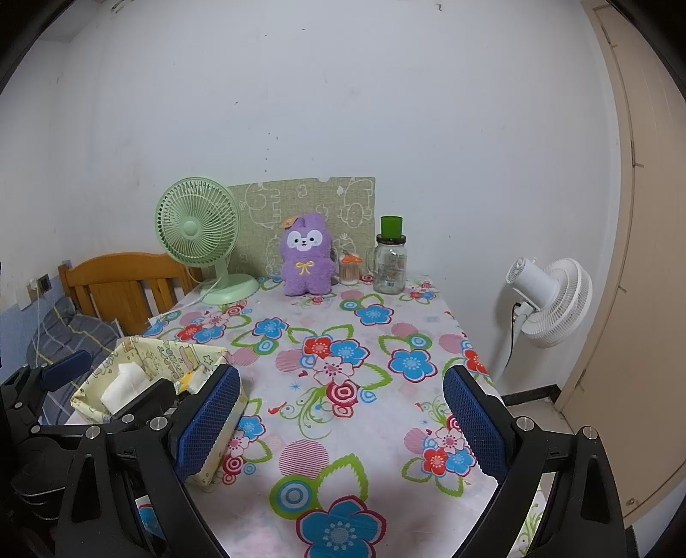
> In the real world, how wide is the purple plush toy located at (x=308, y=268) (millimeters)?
126 mm
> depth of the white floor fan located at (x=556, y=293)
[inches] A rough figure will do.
22 in
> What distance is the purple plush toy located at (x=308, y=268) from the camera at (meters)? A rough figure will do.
0.64 m
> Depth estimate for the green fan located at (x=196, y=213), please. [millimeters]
495 mm
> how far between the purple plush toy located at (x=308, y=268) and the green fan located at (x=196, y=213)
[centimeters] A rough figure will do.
30 cm
